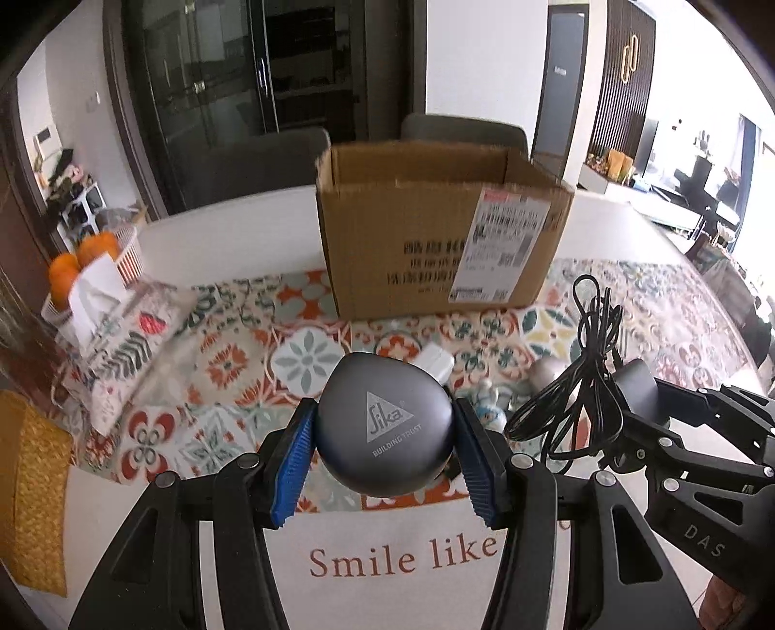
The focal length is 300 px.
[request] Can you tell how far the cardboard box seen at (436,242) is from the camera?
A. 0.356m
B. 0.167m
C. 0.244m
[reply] C.
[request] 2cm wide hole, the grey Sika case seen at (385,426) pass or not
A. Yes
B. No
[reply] B.
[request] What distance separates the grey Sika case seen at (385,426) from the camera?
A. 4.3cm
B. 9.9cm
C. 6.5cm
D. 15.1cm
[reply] B.
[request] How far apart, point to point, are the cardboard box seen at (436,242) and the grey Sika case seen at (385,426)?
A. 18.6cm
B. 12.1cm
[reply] A.
